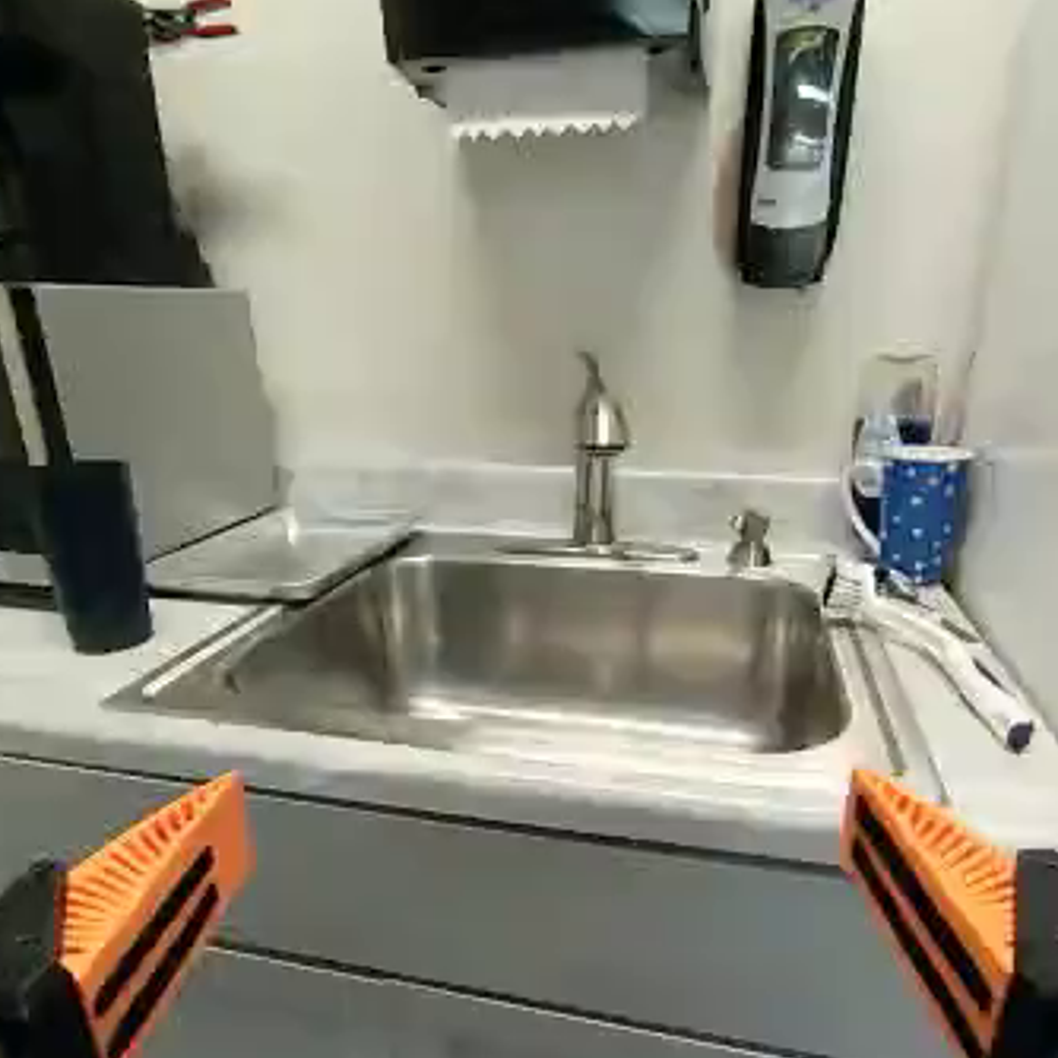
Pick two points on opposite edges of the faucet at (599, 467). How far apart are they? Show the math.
Real span ≈ 21.1 cm
Endpoints: (597, 552), (603, 382)
Apparent span = √((603 - 597)² + (552 - 382)²) = 170 px
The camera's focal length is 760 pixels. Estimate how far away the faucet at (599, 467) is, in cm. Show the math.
Depth = focal length · real span / apparent span = 760 · 21.1 / 170 = 94.3 cm
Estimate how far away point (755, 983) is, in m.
0.518
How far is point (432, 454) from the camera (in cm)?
108.6
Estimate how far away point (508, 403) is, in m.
1.046
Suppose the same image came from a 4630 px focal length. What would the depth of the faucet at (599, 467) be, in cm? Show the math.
Depth = focal length · real span / apparent span = 4630 · 21.1 / 170 = 574.7 cm
